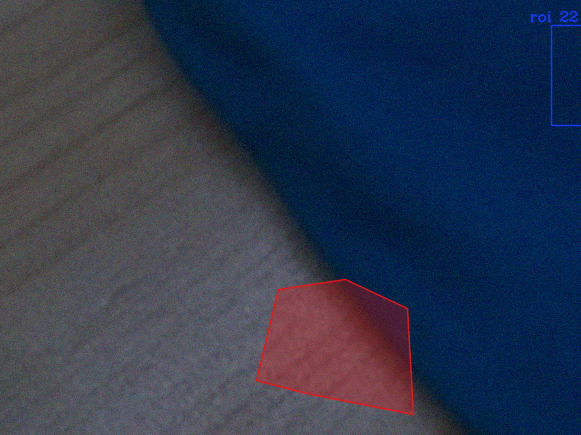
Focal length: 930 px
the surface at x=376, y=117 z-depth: 4.3 in
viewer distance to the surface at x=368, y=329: 4.1 in
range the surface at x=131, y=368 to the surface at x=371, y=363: 1.0 in
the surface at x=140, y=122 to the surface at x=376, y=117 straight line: 1.1 in
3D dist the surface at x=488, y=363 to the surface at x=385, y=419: 0.5 in
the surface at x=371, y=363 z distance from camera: 4.0 in
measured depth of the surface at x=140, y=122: 4.5 in
